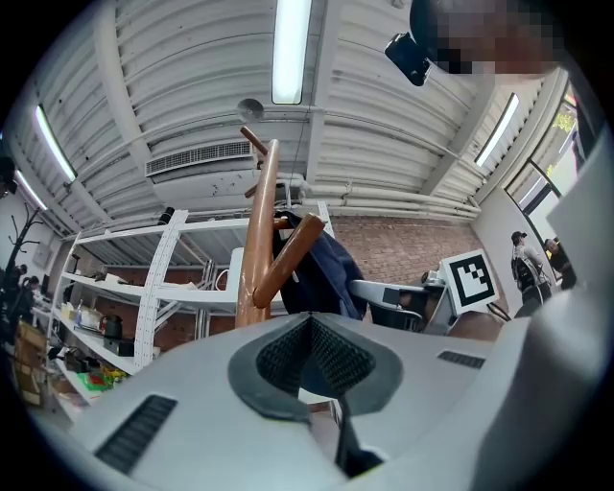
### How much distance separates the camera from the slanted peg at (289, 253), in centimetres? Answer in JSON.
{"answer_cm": 11}

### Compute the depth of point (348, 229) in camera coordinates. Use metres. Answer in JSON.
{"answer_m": 1.72}

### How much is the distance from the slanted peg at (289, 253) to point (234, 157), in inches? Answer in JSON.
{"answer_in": 56}

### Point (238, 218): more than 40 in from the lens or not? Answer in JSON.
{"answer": true}

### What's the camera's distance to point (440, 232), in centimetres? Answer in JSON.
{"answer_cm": 197}

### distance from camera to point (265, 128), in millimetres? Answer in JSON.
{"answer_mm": 1176}

